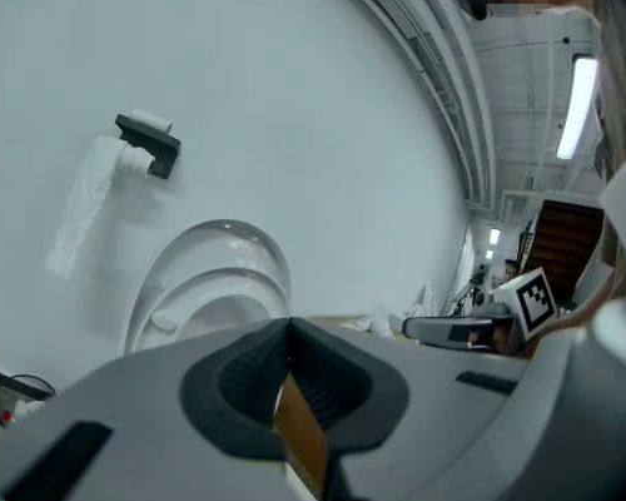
wall pixel: x=261, y=59
raised toilet seat pixel: x=214, y=283
the spot at x=400, y=118 depth: 1039 mm
